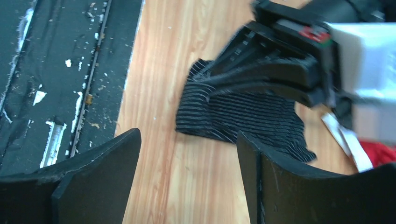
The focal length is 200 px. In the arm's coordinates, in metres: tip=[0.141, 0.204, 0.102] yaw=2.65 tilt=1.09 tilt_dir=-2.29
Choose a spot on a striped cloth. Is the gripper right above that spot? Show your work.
Striped cloth: at (243, 114)
Where the gripper would land: (161, 138)
Offset right in the image ≈ 0.108 m
Offset up in the image ≈ 0.032 m
Image right, in the arm's axes = (cos(yaw), sin(yaw)) = (cos(2.65), sin(2.65)) = (-0.882, 0.472)
Image up, in the arm's axes = (-sin(yaw), cos(yaw)) = (-0.472, -0.882)
Move = offset right * image right + offset up * image up = 0.108 * (-0.882, 0.472) + 0.032 * (-0.472, -0.882) = (-0.110, 0.023) m
Target = tip + move = (0.141, 0.204) + (-0.110, 0.023) = (0.031, 0.227) m
Length of the move = sqrt((-0.110)^2 + 0.023^2) = 0.112 m
Lined up (within 0.02 m)? 0.112 >= 0.02, so no
